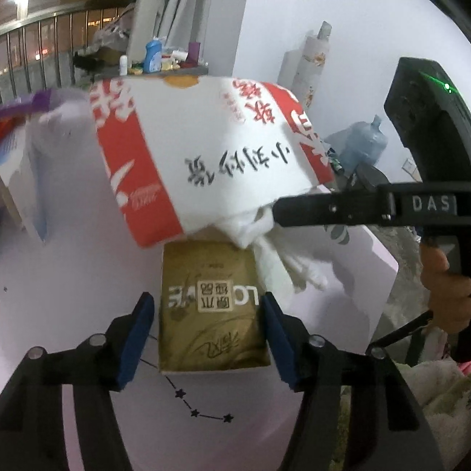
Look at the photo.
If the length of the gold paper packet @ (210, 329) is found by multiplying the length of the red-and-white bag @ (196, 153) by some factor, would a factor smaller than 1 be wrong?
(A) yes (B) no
B
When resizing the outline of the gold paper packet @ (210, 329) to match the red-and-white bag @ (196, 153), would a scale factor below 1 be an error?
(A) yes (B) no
A
